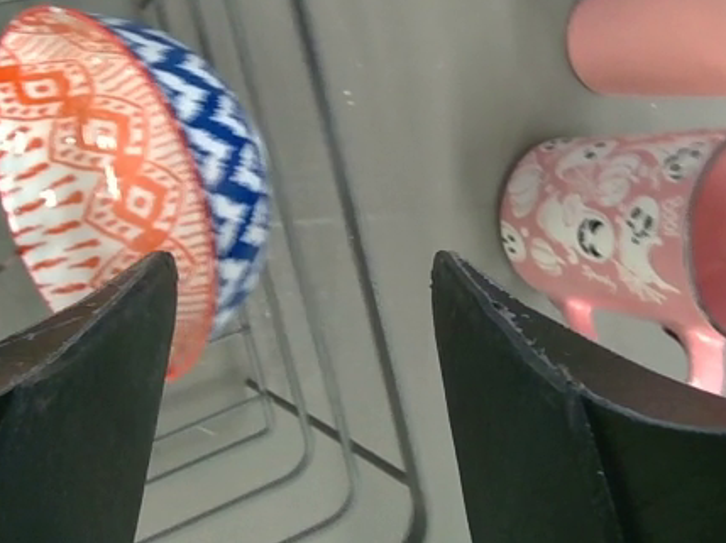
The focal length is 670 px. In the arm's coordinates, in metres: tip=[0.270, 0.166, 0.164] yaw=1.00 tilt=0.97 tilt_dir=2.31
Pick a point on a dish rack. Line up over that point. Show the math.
Dish rack: pixel (283, 474)
Spot straight below the gripper: (257, 255)
Gap right in the picture ≈ 0.049 m
Gap up in the picture ≈ -0.111 m
Picture right, in the arm's axes = (cos(yaw), sin(yaw)) = (cos(1.00), sin(1.00)) = (0.540, 0.841)
Picture up, in the arm's axes = (-sin(yaw), cos(yaw)) = (-0.841, 0.540)
Move = gap right × picture right + gap up × picture up = 0.049 × (0.540, 0.841) + (-0.111) × (-0.841, 0.540) = (0.120, -0.019) m
Target = tip + move = (0.270, 0.166) + (0.120, -0.019) = (0.390, 0.147) m
Length of the move = √(0.120² + (-0.019)²) = 0.121 m
Lined up already (within 0.02 m)? 0.121 ≥ 0.02, so no
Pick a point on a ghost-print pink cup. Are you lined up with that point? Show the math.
Ghost-print pink cup: pixel (689, 230)
Spot straight below the gripper: (257, 255)
Gap right in the picture ≈ 0.168 m
Gap up in the picture ≈ 0.005 m
Picture right, in the arm's axes = (cos(yaw), sin(yaw)) = (cos(1.00), sin(1.00)) = (0.540, 0.841)
Picture up, in the arm's axes = (-sin(yaw), cos(yaw)) = (-0.841, 0.540)
Move = gap right × picture right + gap up × picture up = 0.168 × (0.540, 0.841) + 0.005 × (-0.841, 0.540) = (0.087, 0.144) m
Target = tip + move = (0.270, 0.166) + (0.087, 0.144) = (0.357, 0.310) m
Length of the move = √(0.087² + 0.144²) = 0.168 m
Lined up (within 0.02 m)? 0.168 ≥ 0.02, so no
